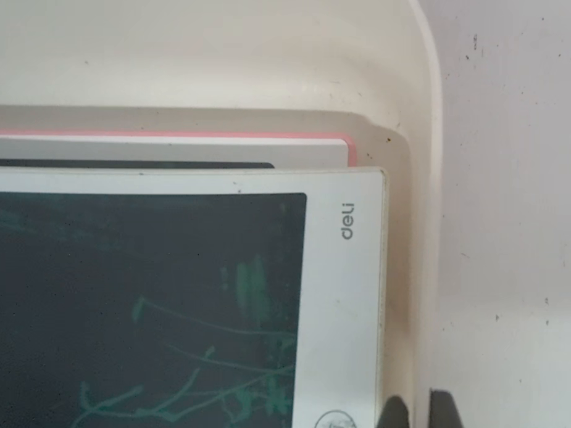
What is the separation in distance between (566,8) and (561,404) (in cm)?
16.4

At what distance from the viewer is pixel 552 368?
14.7 cm

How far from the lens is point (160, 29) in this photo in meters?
0.148

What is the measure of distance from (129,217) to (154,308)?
28 millimetres

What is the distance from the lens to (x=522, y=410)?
0.484 ft

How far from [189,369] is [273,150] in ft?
0.238

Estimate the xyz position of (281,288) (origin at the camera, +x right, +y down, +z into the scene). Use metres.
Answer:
(0.000, 0.022, 0.137)

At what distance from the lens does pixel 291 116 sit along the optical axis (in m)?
0.160

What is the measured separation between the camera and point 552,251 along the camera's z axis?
152 millimetres

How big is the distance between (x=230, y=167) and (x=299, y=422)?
0.082 m

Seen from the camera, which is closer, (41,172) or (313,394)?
(313,394)

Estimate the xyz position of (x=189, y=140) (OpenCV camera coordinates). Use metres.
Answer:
(-0.033, -0.026, 0.162)

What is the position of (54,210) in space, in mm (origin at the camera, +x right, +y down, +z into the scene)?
(-72, -2, 155)

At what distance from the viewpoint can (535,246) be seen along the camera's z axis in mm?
154

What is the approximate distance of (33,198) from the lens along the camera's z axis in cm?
15.8

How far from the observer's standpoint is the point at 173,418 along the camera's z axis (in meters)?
0.144

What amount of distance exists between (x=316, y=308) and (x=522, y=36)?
14.9 centimetres

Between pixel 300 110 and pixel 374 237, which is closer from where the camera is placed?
pixel 374 237

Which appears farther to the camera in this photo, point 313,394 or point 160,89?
point 160,89

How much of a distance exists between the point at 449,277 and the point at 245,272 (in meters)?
0.081

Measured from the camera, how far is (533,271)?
153 mm
